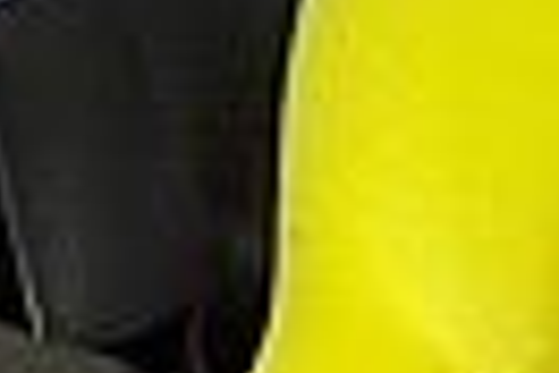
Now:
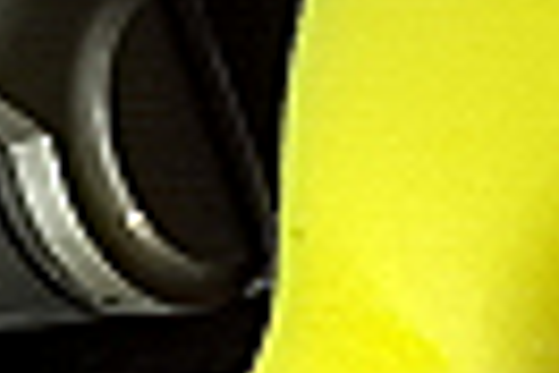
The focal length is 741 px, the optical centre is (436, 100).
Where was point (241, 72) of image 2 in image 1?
out of view
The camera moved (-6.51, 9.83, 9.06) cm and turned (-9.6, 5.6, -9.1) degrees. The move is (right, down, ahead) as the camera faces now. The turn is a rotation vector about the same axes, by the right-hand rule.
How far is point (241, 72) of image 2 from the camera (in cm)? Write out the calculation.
Same point in image 1: out of view, so can't triangulate
Depth ≈ 25.6 cm
